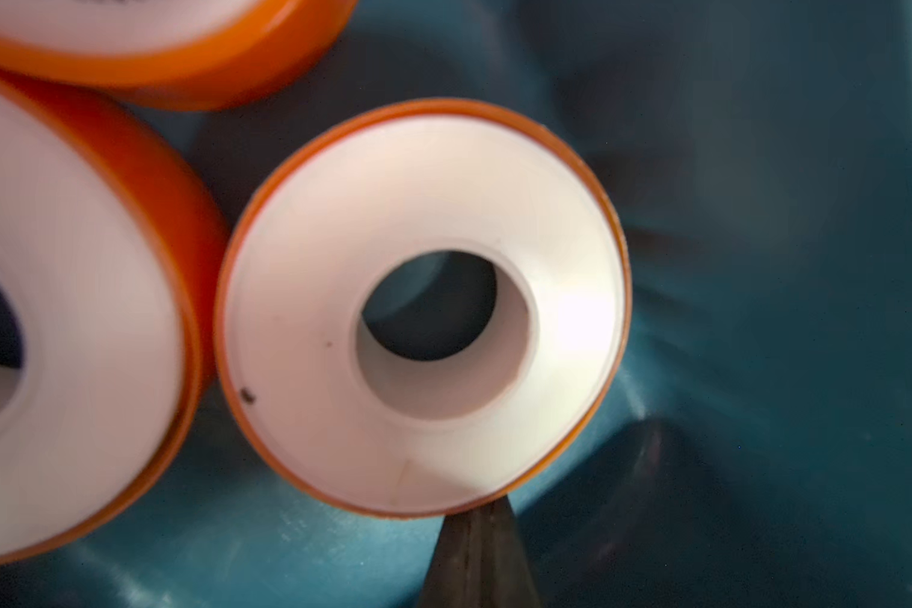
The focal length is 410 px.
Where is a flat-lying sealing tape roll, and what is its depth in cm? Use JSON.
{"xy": [398, 436], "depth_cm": 7.2}
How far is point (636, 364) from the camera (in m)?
0.108
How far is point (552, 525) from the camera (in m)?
0.119
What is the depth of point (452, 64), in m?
0.082
